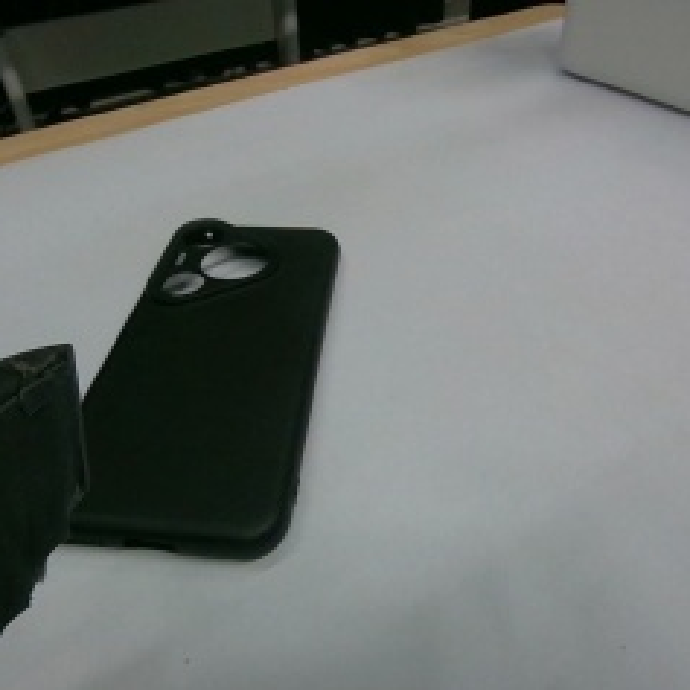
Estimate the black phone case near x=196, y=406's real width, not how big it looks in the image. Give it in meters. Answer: Around 0.074 m, I'd say.
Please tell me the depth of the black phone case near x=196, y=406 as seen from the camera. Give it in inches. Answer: 8.2 in from the camera.
